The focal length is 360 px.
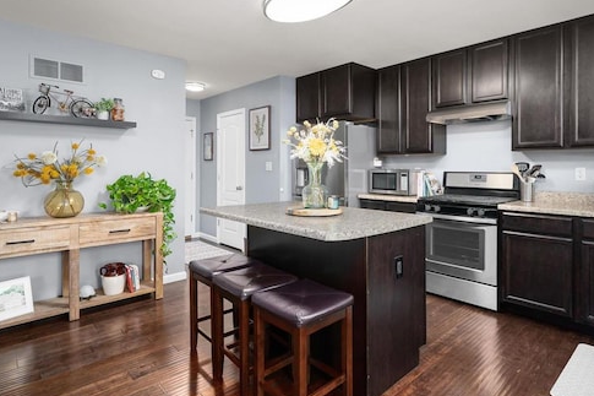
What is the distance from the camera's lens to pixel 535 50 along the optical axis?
295 cm

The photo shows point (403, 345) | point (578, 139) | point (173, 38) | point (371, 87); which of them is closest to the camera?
point (403, 345)

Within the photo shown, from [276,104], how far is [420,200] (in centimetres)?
230

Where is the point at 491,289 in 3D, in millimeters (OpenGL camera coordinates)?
(1669, -785, -3002)

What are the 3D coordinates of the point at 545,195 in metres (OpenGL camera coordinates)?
(2.31, 0.02, -3.22)

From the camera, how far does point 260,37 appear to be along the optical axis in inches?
132

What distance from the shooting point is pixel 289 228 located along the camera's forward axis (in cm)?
179

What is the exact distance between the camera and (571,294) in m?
2.58

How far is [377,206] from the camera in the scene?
4017 mm

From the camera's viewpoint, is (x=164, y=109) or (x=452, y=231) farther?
(x=164, y=109)

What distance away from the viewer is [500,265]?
2956 millimetres

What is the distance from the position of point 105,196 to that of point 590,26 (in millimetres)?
4419

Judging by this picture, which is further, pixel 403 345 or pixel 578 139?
pixel 578 139

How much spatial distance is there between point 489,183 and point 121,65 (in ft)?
12.5

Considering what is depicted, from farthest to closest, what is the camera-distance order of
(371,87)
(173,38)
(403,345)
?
(371,87) > (173,38) > (403,345)

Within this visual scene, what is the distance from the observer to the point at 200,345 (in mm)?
2593

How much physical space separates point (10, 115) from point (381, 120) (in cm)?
352

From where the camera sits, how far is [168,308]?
10.9 ft

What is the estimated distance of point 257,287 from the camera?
6.26 feet

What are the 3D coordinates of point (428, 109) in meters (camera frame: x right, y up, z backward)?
(1.41, 0.95, -3.80)

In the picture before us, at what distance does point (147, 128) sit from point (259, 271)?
2.43 m

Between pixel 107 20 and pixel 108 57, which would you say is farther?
pixel 108 57

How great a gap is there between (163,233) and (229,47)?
1.93 m
